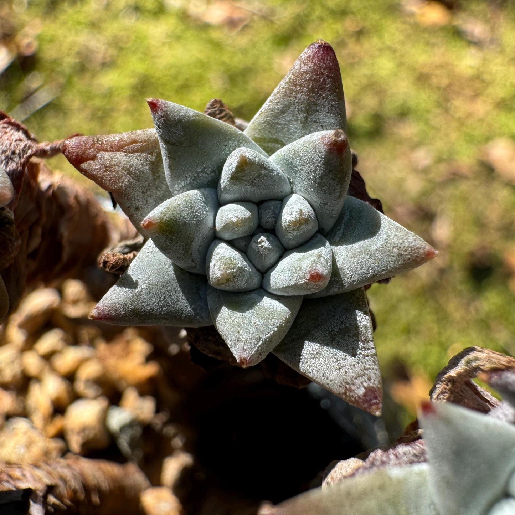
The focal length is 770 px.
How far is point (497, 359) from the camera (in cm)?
9.4
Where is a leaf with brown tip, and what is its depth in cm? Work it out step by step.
Location: (336, 348)
Edge pixels: (307, 299), (375, 414)
Span in pixels = sqrt((375 - 307)^2 + (414 - 299)^2) = 134 px
Physical span ≈ 1.7 cm
Depth = focal length * physical span / span in pixels = 770 * 1.7 / 134 = 9.8 cm
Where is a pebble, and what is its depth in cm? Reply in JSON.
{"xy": [87, 425], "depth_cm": 12.4}
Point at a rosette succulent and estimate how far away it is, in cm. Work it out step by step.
Location: (256, 228)
Edge pixels: (148, 102), (380, 378)
Span in pixels = sqrt((380 - 148)^2 + (378 - 102)^2) = 361 px
Physical span ≈ 4.6 cm
Depth = focal length * physical span / span in pixels = 770 * 4.6 / 361 = 9.8 cm
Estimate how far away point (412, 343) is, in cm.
16.6
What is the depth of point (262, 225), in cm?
10.0
